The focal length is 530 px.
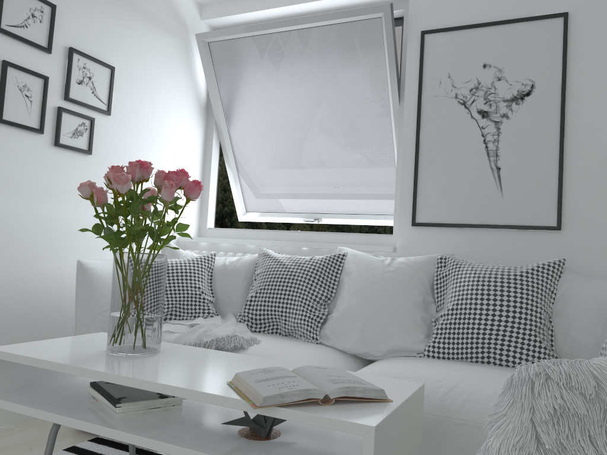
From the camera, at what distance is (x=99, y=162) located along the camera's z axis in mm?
2795

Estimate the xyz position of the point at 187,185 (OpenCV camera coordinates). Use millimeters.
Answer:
(-362, -132, 1633)

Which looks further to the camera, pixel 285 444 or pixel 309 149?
pixel 309 149

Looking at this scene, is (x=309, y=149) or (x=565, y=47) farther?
(x=309, y=149)

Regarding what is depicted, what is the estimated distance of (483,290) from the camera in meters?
2.14

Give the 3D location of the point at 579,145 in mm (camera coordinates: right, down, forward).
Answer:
(1320, -393, 2515)

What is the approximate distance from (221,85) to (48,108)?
1267 millimetres

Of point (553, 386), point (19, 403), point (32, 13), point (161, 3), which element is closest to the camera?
point (553, 386)

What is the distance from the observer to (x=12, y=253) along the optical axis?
2.36 meters

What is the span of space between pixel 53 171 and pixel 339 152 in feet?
5.51

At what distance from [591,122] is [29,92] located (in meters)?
2.63

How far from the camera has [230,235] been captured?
3.48m

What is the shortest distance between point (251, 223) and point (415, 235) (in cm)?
573

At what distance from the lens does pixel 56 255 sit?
257 cm

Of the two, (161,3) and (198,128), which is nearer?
(161,3)

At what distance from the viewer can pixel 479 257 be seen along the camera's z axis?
267 cm

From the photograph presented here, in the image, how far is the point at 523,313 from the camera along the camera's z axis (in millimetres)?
2036

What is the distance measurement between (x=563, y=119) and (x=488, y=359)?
126 centimetres

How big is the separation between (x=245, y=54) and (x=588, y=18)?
192 cm

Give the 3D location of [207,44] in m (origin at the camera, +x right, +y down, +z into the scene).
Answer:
(-0.62, -1.19, 3.41)

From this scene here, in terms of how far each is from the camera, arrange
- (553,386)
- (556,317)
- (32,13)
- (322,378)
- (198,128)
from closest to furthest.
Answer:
(553,386)
(322,378)
(556,317)
(32,13)
(198,128)

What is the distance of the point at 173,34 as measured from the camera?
10.8 feet

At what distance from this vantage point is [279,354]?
2.08 meters
